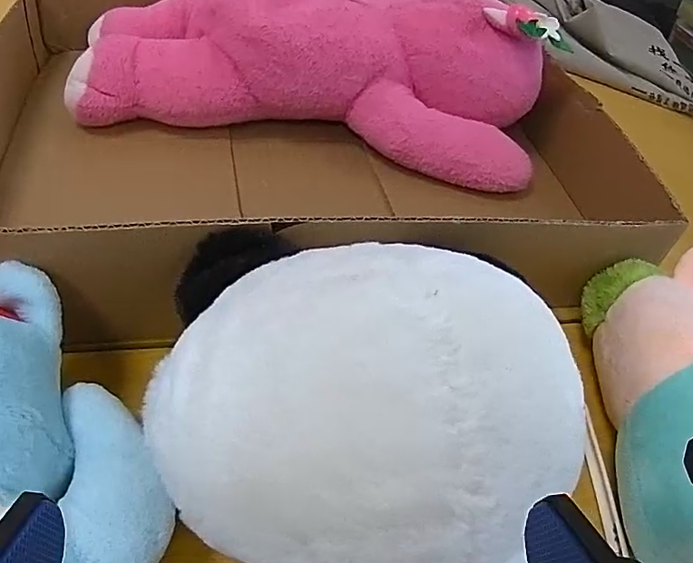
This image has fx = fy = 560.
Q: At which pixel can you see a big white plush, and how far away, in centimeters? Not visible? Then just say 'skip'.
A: (366, 435), 15.0 centimetres
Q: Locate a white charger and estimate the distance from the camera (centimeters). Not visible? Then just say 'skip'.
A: skip
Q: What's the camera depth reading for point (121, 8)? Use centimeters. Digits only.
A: 40.6
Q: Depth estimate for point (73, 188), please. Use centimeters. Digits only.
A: 33.4
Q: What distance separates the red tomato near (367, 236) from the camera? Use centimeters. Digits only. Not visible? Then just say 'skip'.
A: skip
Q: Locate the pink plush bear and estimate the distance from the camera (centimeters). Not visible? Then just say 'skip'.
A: (323, 72), 36.9 centimetres
